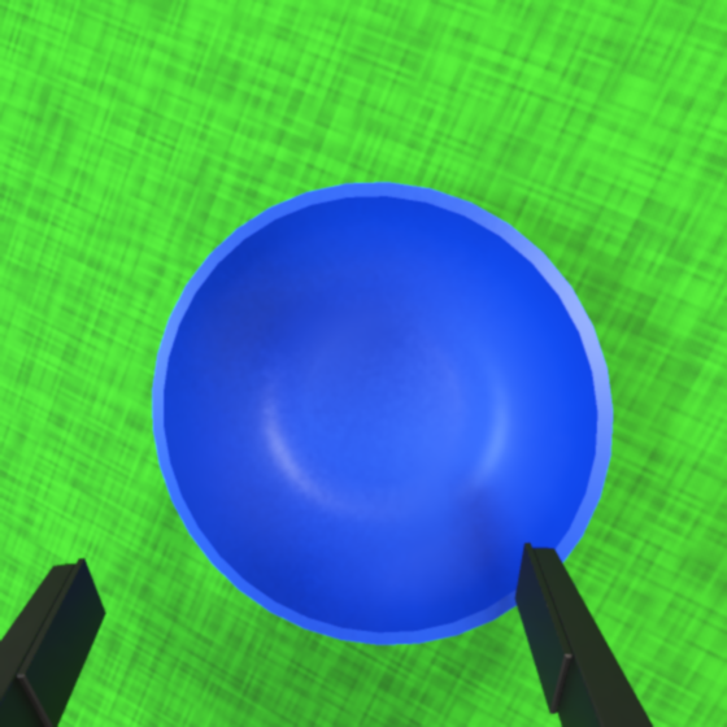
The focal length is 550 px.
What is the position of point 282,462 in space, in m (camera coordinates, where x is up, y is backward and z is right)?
(-0.028, -0.155, -0.023)

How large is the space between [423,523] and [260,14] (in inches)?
5.72

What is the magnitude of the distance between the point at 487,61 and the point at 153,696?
0.211 metres

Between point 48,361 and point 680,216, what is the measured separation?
18.4cm

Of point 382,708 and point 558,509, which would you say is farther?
point 382,708

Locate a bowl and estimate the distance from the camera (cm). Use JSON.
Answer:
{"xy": [381, 412], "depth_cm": 15.0}

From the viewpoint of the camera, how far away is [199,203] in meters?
0.160

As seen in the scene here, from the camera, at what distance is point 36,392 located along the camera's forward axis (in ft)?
0.576

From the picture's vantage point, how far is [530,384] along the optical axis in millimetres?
136

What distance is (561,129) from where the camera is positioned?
13.9 centimetres

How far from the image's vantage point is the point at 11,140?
0.170 m

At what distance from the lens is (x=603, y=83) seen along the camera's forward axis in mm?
137

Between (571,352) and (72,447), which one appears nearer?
(571,352)

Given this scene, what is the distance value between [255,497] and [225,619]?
0.156 feet

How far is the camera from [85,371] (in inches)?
6.75

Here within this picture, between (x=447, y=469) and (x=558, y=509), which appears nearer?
(x=558, y=509)

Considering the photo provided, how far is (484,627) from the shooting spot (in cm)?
15.4

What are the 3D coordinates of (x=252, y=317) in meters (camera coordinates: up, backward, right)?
(0.012, -0.147, -0.030)
